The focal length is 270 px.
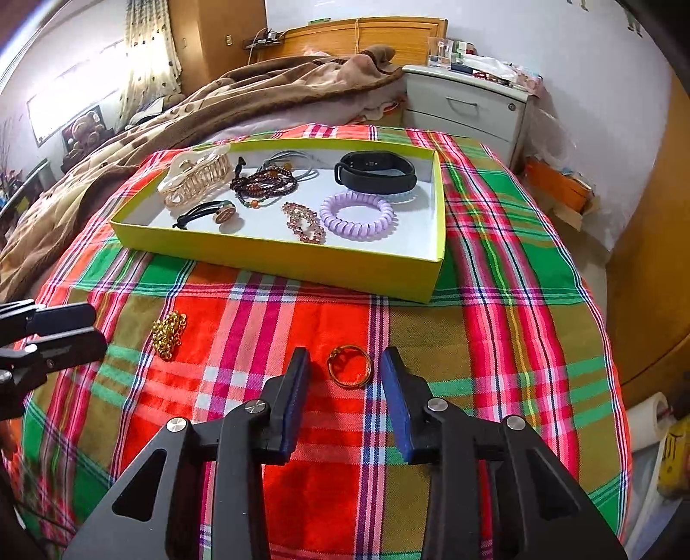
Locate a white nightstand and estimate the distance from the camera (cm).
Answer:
(465, 108), 59.4 cm

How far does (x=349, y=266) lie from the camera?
0.438 ft

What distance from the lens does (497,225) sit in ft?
0.599

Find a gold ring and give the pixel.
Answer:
(349,367)

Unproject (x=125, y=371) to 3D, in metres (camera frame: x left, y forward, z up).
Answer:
(0.137, 0.119, -0.052)

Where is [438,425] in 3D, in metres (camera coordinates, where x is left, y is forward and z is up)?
(-0.029, 0.069, -0.041)

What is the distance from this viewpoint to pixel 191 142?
17.63 inches

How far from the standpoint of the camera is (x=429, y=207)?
0.650 feet

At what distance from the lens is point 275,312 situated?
0.472 ft

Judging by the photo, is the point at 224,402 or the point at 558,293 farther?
the point at 558,293

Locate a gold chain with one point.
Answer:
(168, 333)

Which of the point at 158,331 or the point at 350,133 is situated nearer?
the point at 158,331

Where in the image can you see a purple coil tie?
(356,214)

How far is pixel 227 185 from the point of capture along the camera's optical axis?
238 mm

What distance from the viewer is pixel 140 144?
592 millimetres

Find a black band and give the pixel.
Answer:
(374, 172)

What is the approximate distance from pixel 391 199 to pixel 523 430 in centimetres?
18.7

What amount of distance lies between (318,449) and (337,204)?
166mm

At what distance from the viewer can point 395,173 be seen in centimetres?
22.2

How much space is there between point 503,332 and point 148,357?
20.9cm

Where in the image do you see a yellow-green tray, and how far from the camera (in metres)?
(276, 259), 0.143 metres

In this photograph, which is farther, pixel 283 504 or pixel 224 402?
pixel 224 402

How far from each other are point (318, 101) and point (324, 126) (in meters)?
0.335
